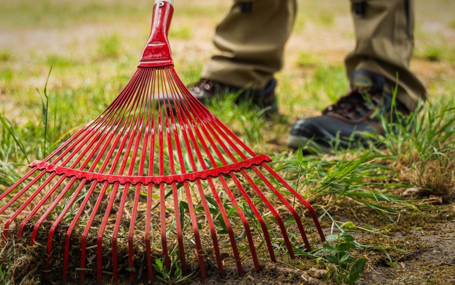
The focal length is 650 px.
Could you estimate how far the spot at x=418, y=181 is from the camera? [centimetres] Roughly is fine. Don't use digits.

ninety-nine centimetres

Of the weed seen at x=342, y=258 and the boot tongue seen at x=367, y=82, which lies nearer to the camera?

the weed

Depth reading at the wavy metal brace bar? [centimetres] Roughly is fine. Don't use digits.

eighty-five centimetres

